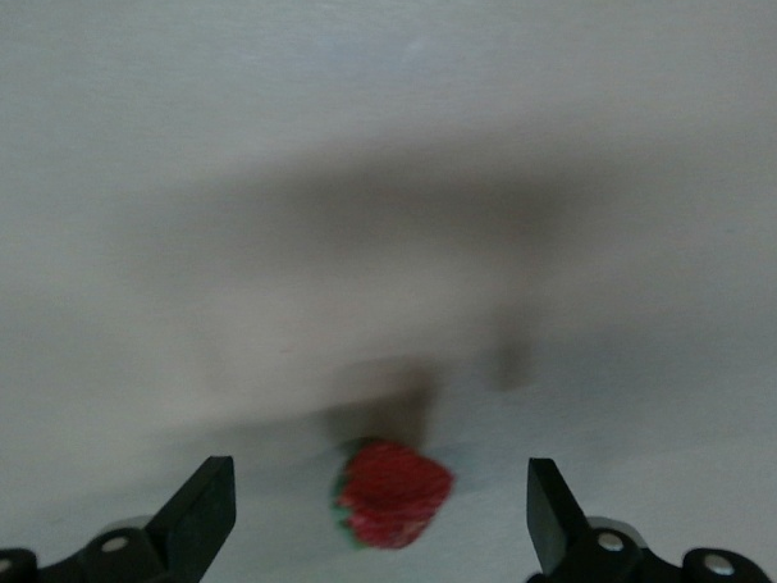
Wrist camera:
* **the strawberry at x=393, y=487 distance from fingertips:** 1.8cm.
